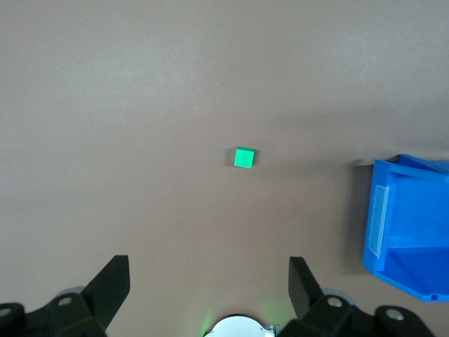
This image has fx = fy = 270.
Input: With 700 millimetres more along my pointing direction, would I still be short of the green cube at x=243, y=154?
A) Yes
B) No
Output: B)
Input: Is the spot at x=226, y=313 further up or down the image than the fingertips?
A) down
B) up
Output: A)
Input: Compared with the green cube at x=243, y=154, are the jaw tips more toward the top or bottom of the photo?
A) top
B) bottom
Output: B)
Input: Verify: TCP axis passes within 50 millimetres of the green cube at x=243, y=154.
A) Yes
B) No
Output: B)
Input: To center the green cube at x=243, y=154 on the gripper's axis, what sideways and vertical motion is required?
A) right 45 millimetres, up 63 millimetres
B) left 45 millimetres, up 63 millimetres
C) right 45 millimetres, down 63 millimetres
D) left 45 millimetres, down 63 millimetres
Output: A)
